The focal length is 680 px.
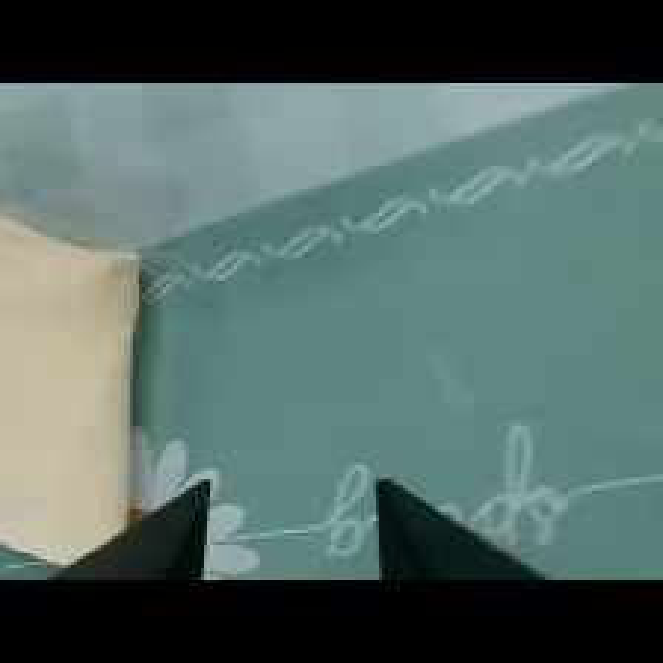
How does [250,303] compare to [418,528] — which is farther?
[250,303]

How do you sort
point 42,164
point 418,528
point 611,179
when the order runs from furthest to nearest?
point 42,164 > point 611,179 > point 418,528

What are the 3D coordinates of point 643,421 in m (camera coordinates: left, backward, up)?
(-0.128, -0.245, -0.019)

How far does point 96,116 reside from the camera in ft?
1.032

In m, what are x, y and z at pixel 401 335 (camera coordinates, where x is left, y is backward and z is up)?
(-0.046, -0.274, 0.013)

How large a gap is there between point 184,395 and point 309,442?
6.5 cm

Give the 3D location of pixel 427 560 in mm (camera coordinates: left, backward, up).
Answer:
(-31, -149, -42)

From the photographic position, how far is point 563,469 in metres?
0.259

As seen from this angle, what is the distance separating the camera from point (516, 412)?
0.262m

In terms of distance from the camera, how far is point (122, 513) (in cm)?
34.4

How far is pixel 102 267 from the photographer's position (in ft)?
1.069

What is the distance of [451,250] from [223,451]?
0.449 ft

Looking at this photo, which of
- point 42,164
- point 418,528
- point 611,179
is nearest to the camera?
point 418,528

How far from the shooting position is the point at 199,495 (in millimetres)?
179

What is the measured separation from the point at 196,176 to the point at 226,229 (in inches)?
1.14

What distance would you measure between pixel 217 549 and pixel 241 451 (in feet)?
0.172

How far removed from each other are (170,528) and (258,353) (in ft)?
0.497

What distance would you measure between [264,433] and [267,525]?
0.044 meters

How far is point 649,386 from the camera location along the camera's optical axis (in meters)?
0.244

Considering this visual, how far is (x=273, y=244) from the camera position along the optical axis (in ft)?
0.954

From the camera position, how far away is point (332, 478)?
0.297m

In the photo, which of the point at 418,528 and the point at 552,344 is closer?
the point at 418,528
